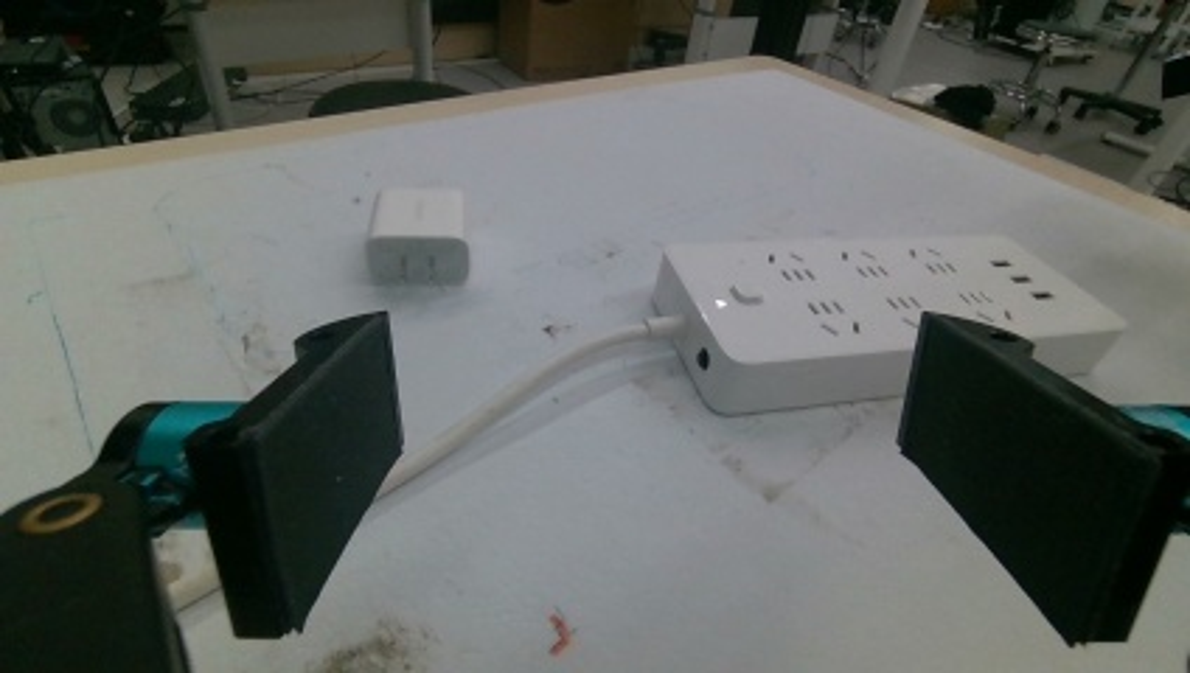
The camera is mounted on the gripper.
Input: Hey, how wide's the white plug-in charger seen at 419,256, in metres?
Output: 0.042
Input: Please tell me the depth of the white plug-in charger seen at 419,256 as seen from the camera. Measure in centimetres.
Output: 28.4
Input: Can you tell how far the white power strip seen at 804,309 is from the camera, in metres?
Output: 0.266
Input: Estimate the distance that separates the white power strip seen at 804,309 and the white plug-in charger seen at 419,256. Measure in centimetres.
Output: 17.6
